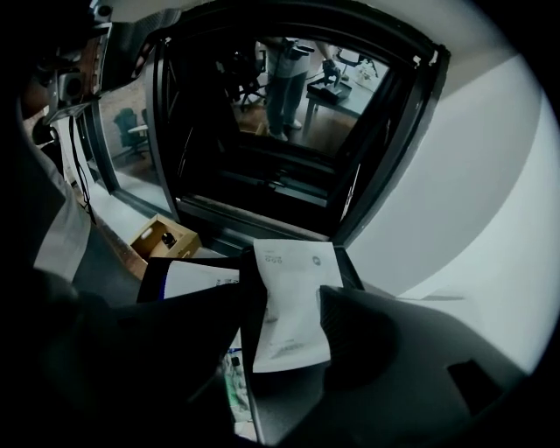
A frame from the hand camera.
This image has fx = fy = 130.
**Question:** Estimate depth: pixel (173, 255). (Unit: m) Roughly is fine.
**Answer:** about 0.60 m

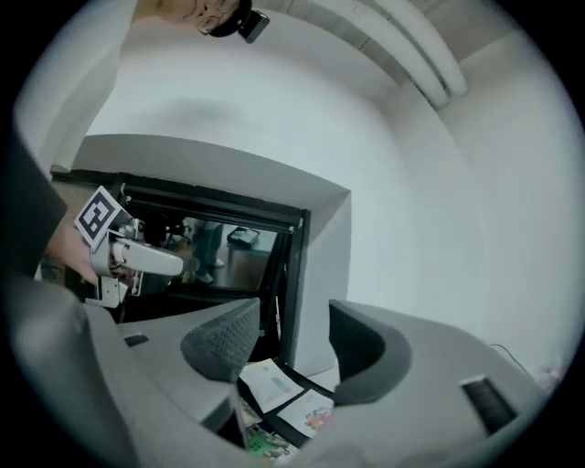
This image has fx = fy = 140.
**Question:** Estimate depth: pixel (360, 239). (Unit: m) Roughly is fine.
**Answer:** about 0.44 m

